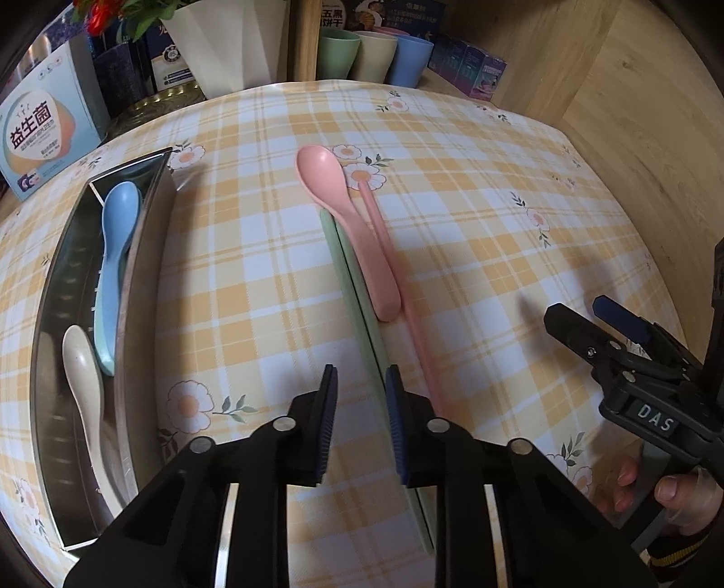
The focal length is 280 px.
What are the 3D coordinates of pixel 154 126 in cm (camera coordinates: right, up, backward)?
(-26.7, 22.6, -23.2)

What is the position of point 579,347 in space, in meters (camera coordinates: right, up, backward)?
(0.111, -0.023, -0.107)

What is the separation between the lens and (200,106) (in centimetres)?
24.7

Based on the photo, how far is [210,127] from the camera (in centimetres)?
23.1

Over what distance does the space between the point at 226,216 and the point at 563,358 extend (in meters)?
0.271

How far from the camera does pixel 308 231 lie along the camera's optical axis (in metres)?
0.182

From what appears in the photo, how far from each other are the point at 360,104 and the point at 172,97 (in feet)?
1.256

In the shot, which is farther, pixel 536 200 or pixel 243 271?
pixel 536 200

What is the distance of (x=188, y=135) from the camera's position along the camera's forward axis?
22.4 centimetres

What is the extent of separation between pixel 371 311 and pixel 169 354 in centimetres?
12.3

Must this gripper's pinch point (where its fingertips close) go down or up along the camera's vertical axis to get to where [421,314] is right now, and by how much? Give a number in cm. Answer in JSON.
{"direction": "up", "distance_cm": 2.6}

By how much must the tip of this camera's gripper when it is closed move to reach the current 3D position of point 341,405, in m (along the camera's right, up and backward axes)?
(-0.010, -0.020, -0.006)

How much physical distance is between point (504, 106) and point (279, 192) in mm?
540

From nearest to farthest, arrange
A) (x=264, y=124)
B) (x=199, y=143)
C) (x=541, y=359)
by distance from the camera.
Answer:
(x=541, y=359)
(x=199, y=143)
(x=264, y=124)

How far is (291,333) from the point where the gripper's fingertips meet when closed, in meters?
0.046

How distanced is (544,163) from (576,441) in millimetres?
370

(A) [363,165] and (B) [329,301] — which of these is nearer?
(B) [329,301]

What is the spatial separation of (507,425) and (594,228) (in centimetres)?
30.1

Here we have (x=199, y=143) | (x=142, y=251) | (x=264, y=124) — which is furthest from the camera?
(x=264, y=124)

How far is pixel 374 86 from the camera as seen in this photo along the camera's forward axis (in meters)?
0.302

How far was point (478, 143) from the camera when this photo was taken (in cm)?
28.4

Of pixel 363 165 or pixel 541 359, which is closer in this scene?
pixel 541 359

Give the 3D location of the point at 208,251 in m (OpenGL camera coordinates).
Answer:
(-0.102, 0.033, -0.165)

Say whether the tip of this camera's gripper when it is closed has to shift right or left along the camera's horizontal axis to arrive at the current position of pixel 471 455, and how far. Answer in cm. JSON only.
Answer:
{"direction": "right", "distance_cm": 3.0}

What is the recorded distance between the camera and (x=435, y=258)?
0.188 m

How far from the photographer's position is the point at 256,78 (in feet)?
0.848

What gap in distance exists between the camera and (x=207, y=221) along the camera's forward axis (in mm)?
176
